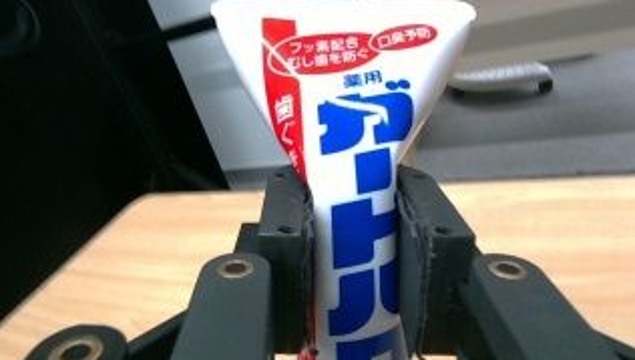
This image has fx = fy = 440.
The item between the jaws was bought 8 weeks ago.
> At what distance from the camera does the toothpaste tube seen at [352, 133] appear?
Roughly 3.5 inches.
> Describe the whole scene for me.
A black gripper is holding a white tube with red and blue Japanese writing on it. Behind it is a light wood-coloured surface. Farther back there is a dark area on the left and a grey area on the right.
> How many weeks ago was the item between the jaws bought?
It was bought 8 weeks ago.
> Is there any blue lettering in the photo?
Yes, there is large blue Japanese lettering on the white tube.
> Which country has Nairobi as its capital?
Kenya
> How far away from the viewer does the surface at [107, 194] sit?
I'd say 52.8 inches.
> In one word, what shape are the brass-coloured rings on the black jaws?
Round
